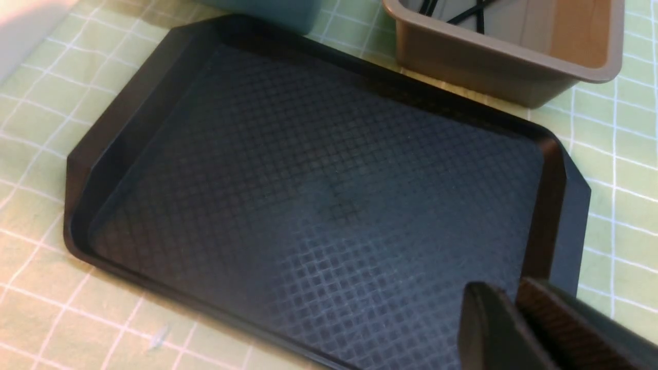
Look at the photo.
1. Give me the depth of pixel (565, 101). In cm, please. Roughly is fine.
About 52 centimetres.
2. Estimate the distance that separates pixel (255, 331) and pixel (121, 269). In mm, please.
It comes to 122 millimetres.
